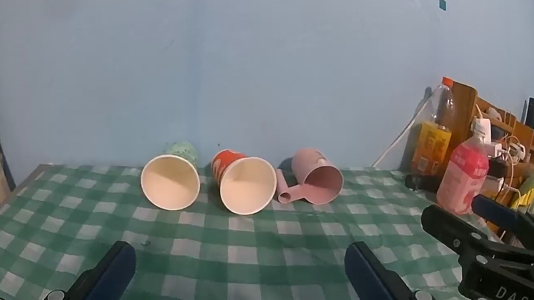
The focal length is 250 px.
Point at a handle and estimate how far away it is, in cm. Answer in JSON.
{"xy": [285, 194], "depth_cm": 42.2}
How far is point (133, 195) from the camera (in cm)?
39.2
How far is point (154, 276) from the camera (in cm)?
25.5
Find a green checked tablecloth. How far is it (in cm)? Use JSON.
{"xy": [241, 287], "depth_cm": 25.6}
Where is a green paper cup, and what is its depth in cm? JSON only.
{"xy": [171, 182], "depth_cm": 39.2}
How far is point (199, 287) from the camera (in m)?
0.250
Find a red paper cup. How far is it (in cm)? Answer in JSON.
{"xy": [245, 184], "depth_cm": 40.9}
